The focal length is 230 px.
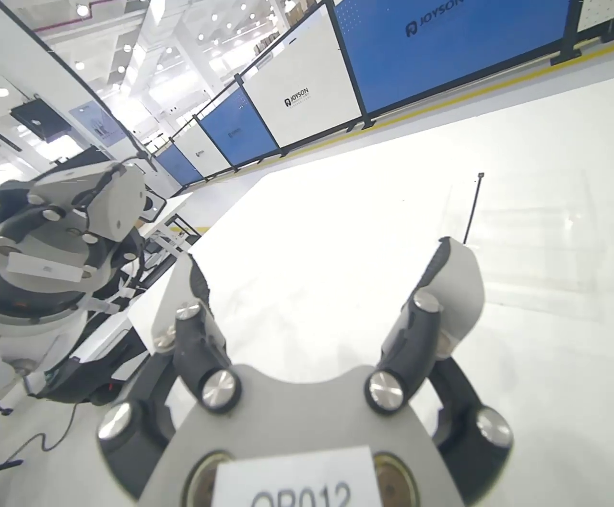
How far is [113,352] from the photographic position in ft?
3.991

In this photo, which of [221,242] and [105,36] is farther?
[105,36]

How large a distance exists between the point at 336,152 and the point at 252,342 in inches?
90.61

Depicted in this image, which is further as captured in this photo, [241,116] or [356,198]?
[241,116]

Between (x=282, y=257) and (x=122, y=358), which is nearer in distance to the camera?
(x=282, y=257)

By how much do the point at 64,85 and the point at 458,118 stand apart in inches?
240.28

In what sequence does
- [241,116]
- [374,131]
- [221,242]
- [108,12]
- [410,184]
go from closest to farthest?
[410,184] < [221,242] < [374,131] < [241,116] < [108,12]

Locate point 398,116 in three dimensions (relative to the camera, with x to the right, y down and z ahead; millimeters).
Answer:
(857, -1224, 2108)

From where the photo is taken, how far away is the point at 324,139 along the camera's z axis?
275.0cm

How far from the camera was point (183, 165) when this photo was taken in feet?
14.367

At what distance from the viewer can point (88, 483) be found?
108.1 cm

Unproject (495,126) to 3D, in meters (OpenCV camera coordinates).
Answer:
(0.288, -0.181, 0.338)

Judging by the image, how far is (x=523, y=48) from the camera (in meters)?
1.472

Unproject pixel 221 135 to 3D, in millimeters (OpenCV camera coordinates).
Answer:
(-1437, -1716, 3438)

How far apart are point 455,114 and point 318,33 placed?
1426mm

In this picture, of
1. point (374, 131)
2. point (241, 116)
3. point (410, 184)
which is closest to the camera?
point (410, 184)

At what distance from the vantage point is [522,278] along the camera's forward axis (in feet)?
0.583

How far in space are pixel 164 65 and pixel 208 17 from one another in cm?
141.6

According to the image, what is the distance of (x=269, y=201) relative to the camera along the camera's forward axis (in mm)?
568

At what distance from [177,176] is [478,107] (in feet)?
17.368

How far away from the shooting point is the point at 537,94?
4.317ft

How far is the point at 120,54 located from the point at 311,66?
5.340 metres

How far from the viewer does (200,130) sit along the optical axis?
3.492 metres
